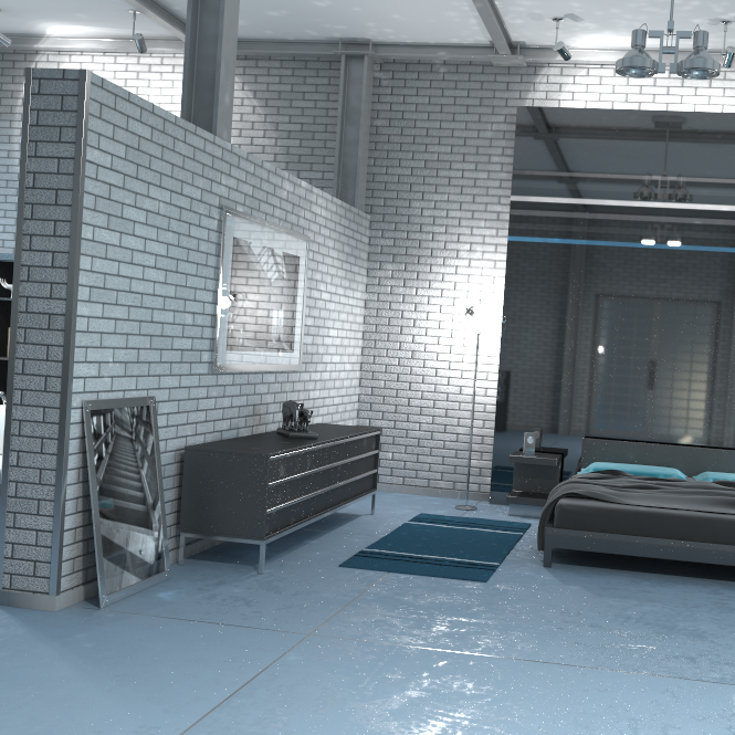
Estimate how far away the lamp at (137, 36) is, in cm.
831.8
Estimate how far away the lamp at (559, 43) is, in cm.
775.7
